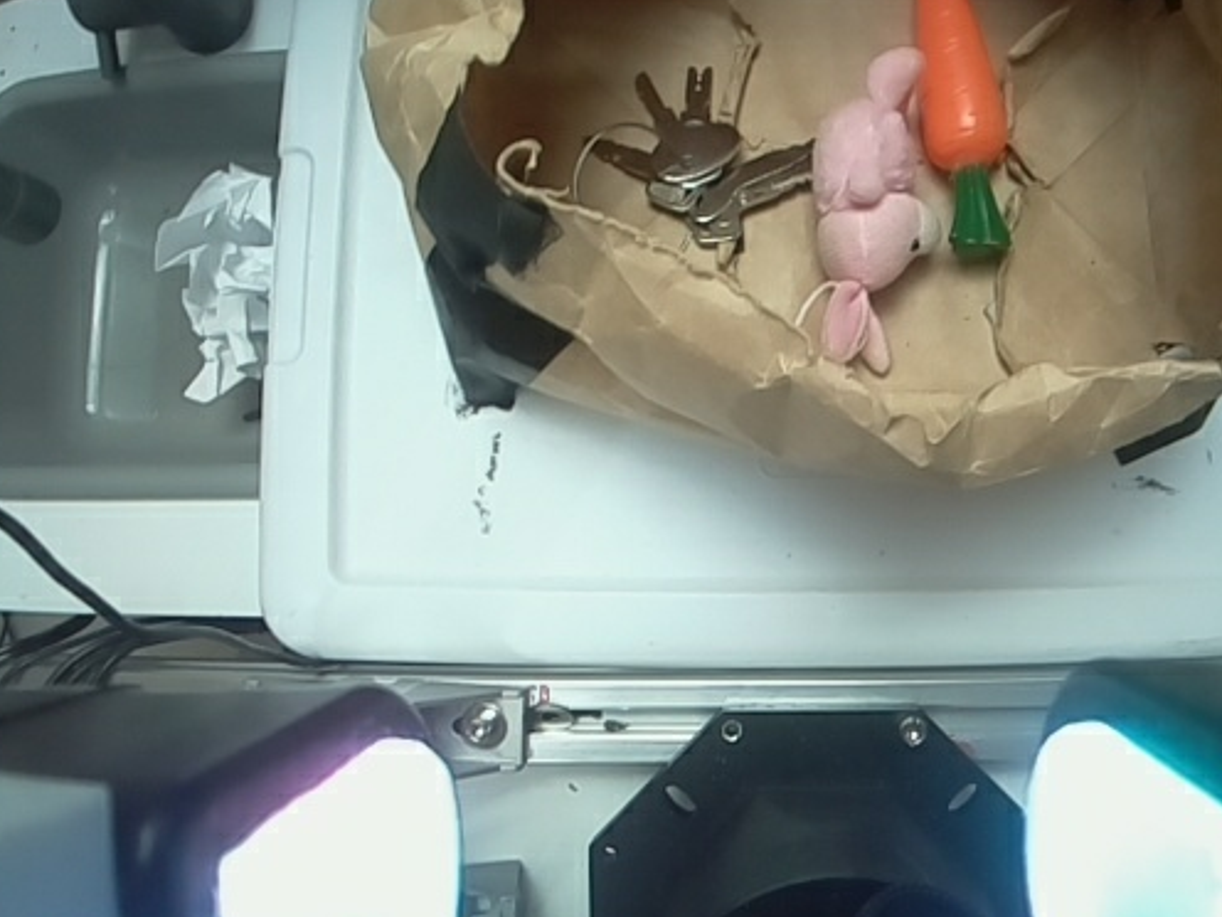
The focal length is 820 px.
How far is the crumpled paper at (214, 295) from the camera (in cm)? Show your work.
Actual span ≈ 9.4 cm
Edges: (214, 171), (214, 398)
Apparent span = 398 − 171 = 227 px
Depth = focal length × actual span / apparent span = 820 × 9.4 / 227 = 34.0 cm
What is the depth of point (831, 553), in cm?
28.8
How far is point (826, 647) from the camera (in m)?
0.286
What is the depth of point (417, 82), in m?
0.181
